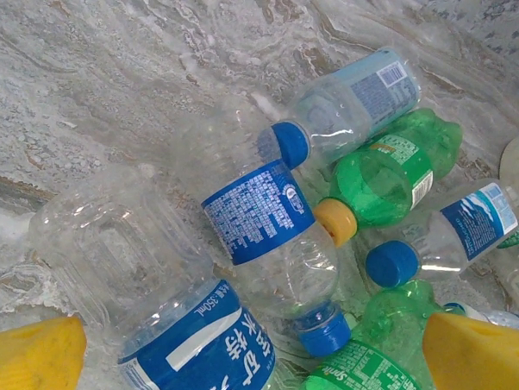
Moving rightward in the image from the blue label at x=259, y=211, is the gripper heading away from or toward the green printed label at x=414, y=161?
Toward.

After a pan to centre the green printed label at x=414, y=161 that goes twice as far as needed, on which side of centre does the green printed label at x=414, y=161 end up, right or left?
Left.

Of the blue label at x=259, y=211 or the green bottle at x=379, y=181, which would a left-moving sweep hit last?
The blue label.

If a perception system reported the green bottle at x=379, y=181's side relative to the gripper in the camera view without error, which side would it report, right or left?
Right.

